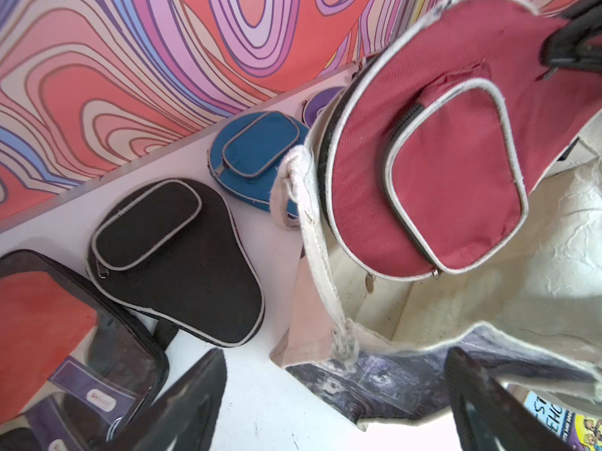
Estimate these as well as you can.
Prompt: For the shortest reach from an image edge to the red paddle, should the arm enter from the left or right edge?
Response: left

Prompt: If the gripper needs to retreat from the red paddle, does it go left or right from the camera's viewpoint?
Response: right

